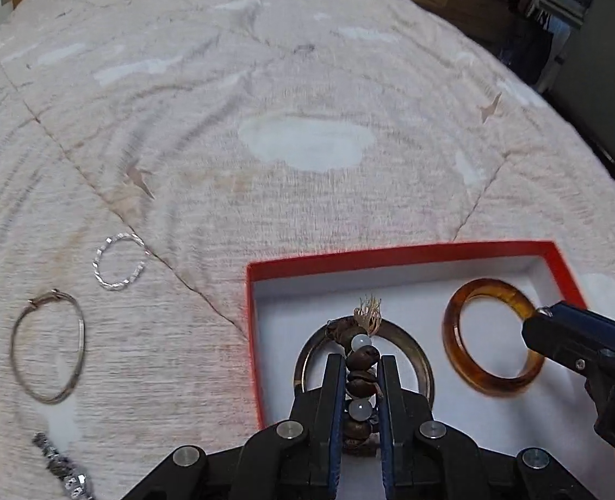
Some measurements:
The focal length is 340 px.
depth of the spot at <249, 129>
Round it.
27 cm
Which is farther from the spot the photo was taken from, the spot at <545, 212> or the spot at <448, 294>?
the spot at <545, 212>
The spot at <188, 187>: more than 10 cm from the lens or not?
yes
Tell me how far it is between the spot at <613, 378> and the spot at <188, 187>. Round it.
26 cm
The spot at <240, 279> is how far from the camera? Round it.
19 cm
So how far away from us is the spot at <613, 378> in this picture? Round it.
8 cm
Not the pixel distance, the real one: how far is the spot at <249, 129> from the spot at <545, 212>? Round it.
27 cm
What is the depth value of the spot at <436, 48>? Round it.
44 cm
